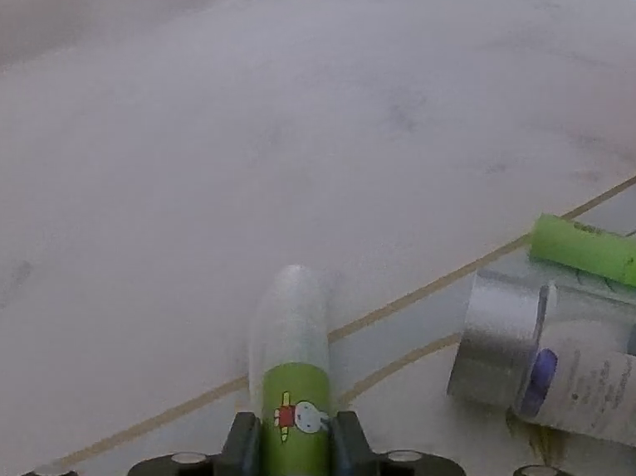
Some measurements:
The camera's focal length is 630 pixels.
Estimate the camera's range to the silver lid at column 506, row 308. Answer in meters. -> approx. 0.16 m
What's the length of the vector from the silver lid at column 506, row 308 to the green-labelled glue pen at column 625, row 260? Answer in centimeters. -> approx. 8 cm
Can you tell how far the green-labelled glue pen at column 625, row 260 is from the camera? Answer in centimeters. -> approx. 20 cm
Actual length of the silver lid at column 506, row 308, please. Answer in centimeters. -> approx. 3 cm
